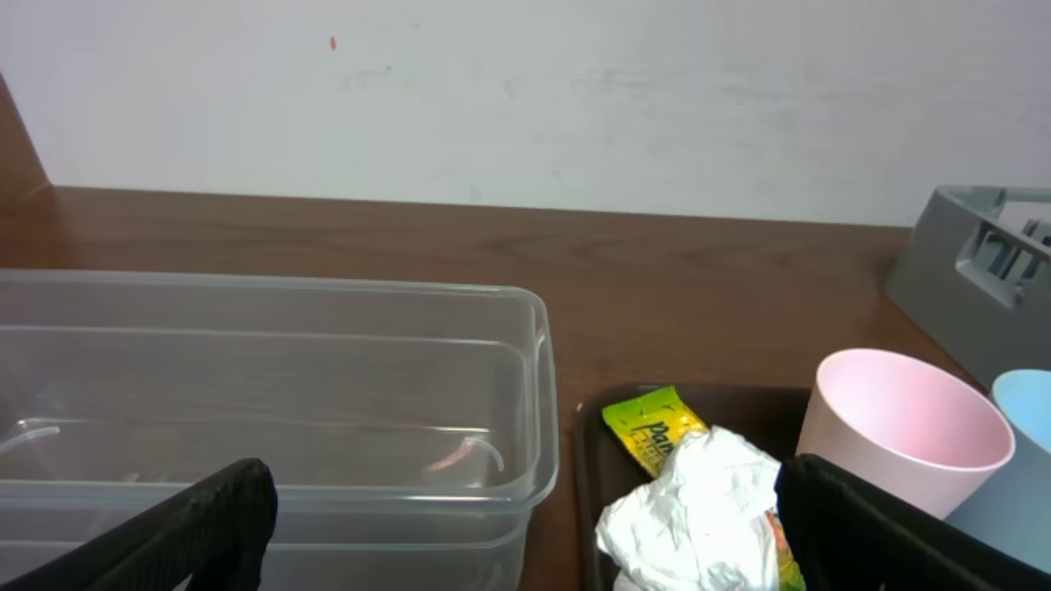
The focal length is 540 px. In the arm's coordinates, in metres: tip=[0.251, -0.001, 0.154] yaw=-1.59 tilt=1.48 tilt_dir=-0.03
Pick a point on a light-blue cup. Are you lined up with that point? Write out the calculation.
Light-blue cup: pixel (1005, 514)
Going straight down, the gripper lands: below the picture
Error right in the picture ≈ 0.220 m
Error up in the picture ≈ 0.085 m
Picture right, in the arm's axes = (cos(yaw), sin(yaw)) = (cos(-1.59), sin(-1.59)) = (-0.019, -1.000)
Picture up, in the arm's axes = (-sin(yaw), cos(yaw)) = (1.000, -0.019)
Move = error right * picture right + error up * picture up = 0.220 * (-0.019, -1.000) + 0.085 * (1.000, -0.019) = (0.081, -0.222) m
New position = tip + move = (0.251, -0.001) + (0.081, -0.222) = (0.332, -0.223) m
Length of the move = sqrt(0.081^2 + (-0.222)^2) = 0.236 m
Lined up (within 0.02 m)? 0.236 >= 0.02, so no
